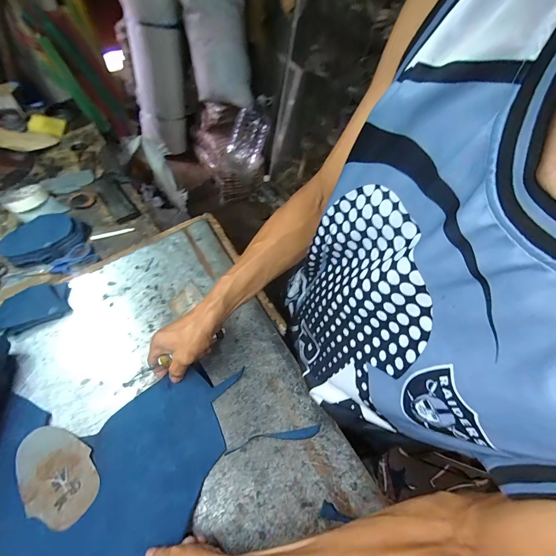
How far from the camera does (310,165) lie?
1.872 metres

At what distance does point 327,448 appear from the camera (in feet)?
1.375

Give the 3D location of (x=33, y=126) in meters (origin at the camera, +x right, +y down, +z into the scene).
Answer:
(-0.698, -0.432, 0.823)

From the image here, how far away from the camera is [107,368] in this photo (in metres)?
0.476

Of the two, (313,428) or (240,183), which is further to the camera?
(240,183)

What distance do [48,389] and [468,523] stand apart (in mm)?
565

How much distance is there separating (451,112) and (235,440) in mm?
454

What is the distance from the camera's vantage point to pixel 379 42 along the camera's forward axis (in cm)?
120.6

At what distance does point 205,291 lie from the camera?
1.770ft

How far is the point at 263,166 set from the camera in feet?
5.915

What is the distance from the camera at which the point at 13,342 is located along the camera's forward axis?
48.6 centimetres

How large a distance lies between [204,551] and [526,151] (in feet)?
1.436

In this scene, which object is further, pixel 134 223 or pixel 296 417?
pixel 134 223

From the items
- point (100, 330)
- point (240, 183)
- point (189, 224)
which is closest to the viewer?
point (100, 330)

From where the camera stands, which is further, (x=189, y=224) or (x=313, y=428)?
(x=189, y=224)

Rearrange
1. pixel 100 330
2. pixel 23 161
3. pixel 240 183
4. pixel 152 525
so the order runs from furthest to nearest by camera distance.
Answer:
pixel 240 183 > pixel 23 161 > pixel 100 330 > pixel 152 525

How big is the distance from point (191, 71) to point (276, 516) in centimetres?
217.8

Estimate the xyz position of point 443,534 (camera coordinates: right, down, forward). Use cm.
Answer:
(14.5, 22.4, 25.2)

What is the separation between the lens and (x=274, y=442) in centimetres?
42.4

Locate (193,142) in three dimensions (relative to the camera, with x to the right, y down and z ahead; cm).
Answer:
(-61.4, -98.5, 209.0)

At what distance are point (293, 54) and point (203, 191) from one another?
0.971 meters

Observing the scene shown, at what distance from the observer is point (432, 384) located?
22.3 centimetres

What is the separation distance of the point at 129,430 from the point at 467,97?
0.514 m
